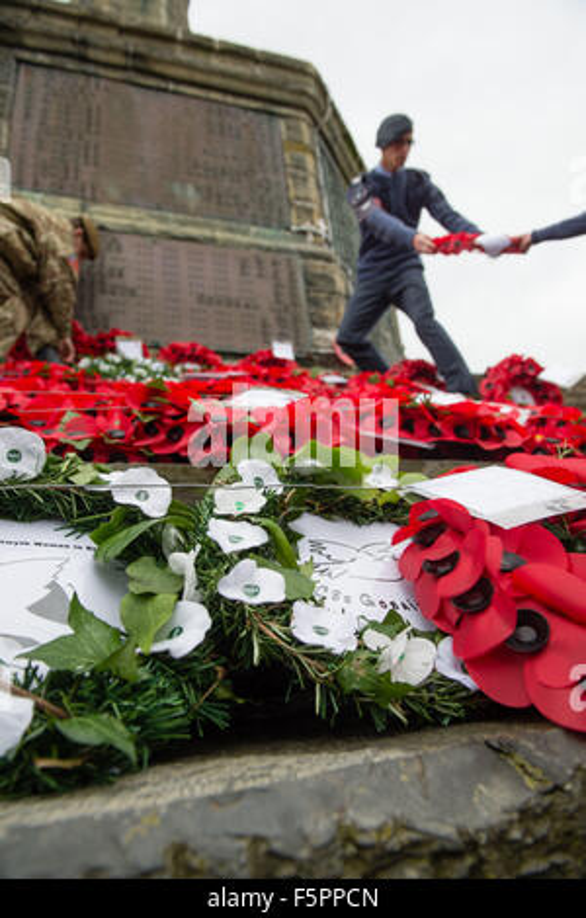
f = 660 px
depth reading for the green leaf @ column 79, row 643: 49.7cm.
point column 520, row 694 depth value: 52.2cm.
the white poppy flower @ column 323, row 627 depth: 53.9cm.
